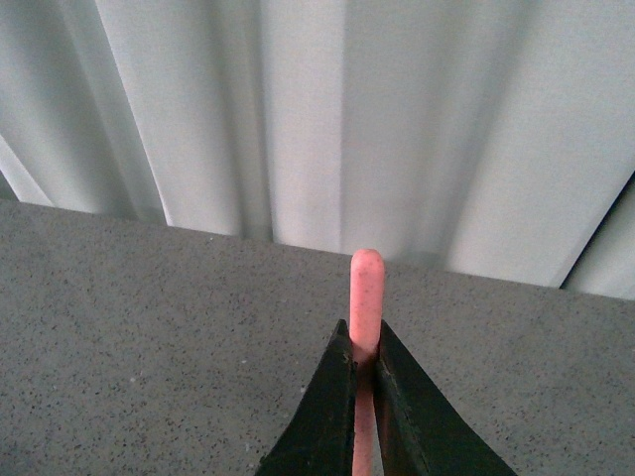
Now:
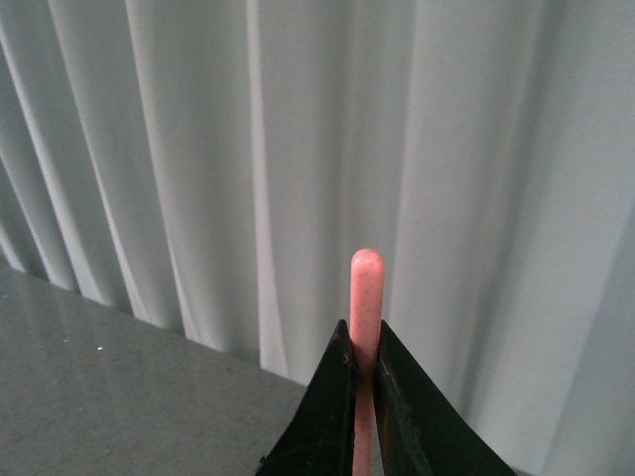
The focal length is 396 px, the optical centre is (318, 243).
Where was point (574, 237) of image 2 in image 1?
out of view
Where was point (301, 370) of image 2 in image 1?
[63, 191]
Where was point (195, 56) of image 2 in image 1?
out of view
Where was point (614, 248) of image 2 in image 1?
out of view
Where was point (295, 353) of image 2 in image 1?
[42, 168]
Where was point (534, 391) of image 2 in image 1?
[308, 146]
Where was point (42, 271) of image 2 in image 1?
out of view
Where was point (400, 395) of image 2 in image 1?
on the gripper
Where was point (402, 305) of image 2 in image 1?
[122, 51]
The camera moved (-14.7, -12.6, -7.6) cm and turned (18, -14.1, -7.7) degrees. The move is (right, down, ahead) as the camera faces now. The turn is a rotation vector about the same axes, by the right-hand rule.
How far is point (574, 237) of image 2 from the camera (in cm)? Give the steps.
In image 1: out of view, so can't triangulate
Depth ≈ 32.8 cm
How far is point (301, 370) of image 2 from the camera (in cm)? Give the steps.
In image 1: (63, 191)
Lens distortion: small
Corrected for the turn = (63, 191) rotated by (-18, 14.1, 7.7) degrees = (185, 292)
Shift in x = 185 − 301 = -116 px
Pixels from centre = 185 − 318 = -133 px
Depth = (focal length × move right − pixels from centre × move ahead) ÷ shift = (396 × (-14.7) − (-133) × (-7.6)) ÷ (-116) = (-5821.2 − 1010.8) ÷ (-116) = -6832 ÷ (-116) = 58.9 cm
